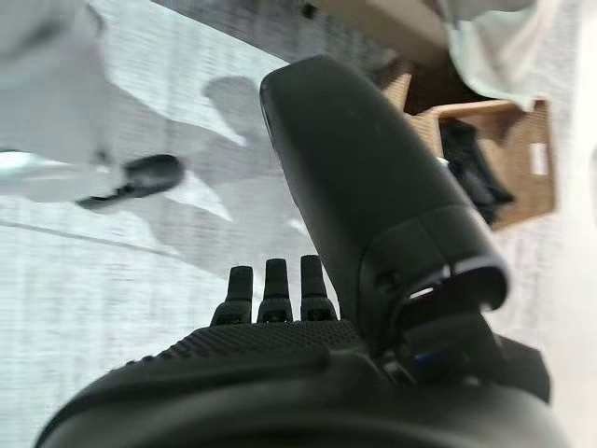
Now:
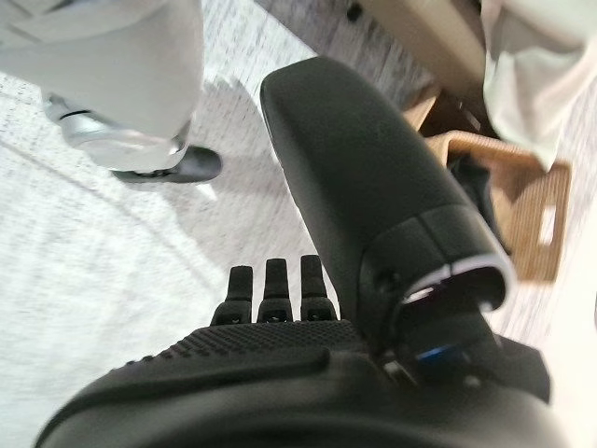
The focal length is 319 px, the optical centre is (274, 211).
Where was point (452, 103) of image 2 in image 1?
[423, 70]
